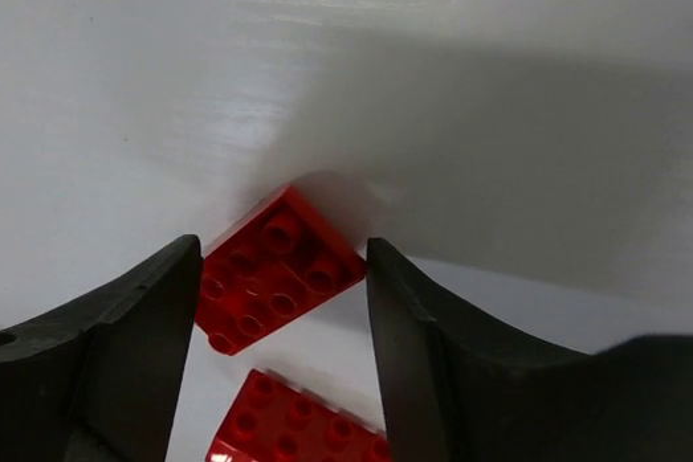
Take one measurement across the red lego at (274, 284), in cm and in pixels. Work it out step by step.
Physical size ≈ 3.1 cm
Opposite edges: (235, 226), (296, 317)
Size in the image = sqrt((296 - 235)^2 + (317 - 226)^2) = 110 px
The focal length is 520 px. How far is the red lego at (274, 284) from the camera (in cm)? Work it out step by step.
Depth = focal length * physical size / size in the image = 520 * 3.1 / 110 = 14.7 cm
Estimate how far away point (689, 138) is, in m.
0.111
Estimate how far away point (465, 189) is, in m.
0.135
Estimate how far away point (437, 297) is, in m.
0.098
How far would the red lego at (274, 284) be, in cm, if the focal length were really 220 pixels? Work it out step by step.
Depth = focal length * physical size / size in the image = 220 * 3.1 / 110 = 6.2 cm
